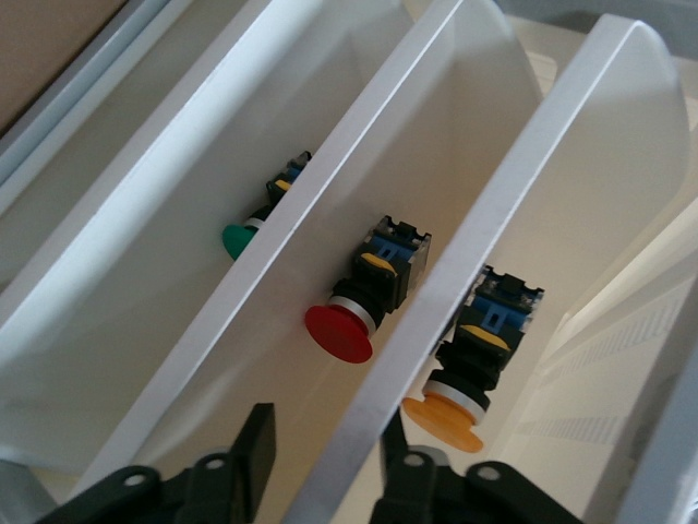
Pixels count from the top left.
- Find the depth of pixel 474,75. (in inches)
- 7.9 in
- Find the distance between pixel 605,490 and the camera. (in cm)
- 13.3 cm
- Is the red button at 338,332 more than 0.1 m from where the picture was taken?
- yes
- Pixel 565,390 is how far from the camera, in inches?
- 9.8 in
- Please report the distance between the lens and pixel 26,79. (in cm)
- 19.8 cm
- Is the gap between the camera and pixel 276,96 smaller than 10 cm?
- no
